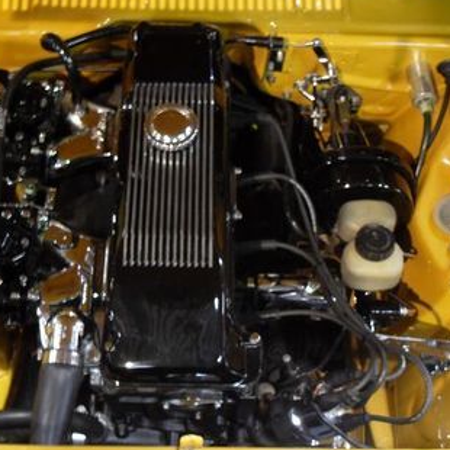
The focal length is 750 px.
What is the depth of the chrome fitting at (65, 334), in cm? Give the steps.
Edges: (65, 308), (65, 365)
Actual size ≈ 6.3 cm
Apparent size = 365 − 308 = 57 px
Distance = focal length × actual size / apparent size = 750 × 6.3 / 57 = 82.9 cm
